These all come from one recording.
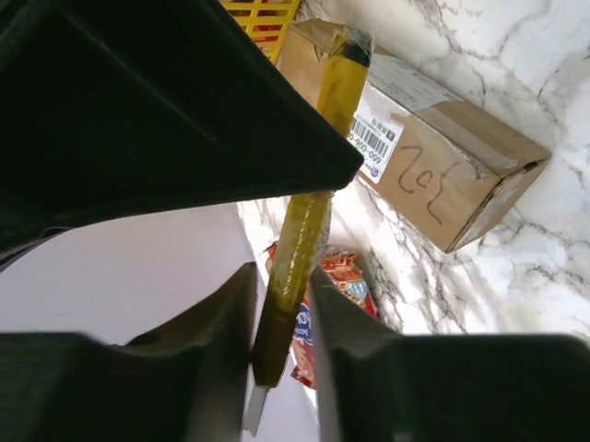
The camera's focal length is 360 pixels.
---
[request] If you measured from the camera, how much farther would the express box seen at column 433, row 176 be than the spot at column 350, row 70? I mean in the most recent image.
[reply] 0.131 metres.
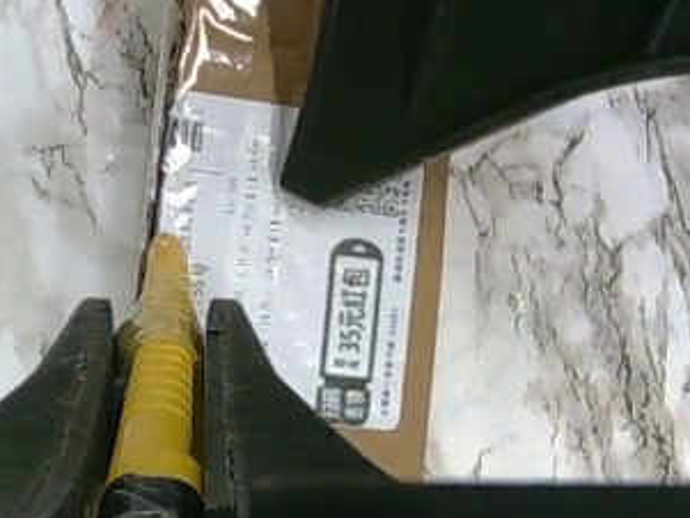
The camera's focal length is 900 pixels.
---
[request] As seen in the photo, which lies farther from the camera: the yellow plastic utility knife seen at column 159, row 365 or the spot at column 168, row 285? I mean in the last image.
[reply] The spot at column 168, row 285.
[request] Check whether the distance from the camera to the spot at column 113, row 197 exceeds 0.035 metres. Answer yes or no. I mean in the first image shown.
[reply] Yes.
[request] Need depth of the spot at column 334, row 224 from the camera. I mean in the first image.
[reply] 0.465 metres.
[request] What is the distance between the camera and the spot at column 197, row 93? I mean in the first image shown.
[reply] 0.085 metres.
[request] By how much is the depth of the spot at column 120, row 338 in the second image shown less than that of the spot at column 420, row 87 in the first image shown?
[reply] 0.147 metres.
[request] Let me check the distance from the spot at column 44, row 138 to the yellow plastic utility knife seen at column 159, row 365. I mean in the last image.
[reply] 0.179 metres.
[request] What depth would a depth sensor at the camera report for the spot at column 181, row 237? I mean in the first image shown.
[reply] 0.656 metres.
